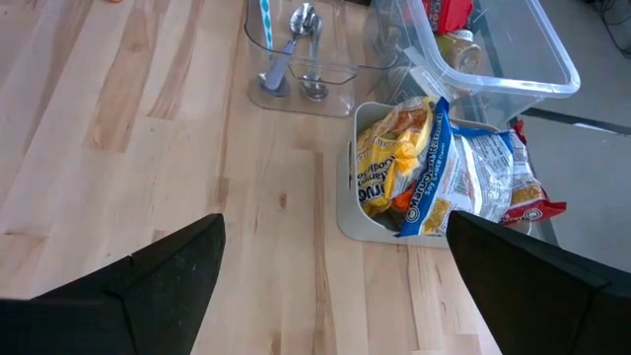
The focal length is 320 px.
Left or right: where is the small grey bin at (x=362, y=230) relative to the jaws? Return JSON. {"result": "right"}
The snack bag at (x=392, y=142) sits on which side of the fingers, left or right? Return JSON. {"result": "right"}
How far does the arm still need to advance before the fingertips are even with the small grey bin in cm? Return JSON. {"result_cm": 19.5}
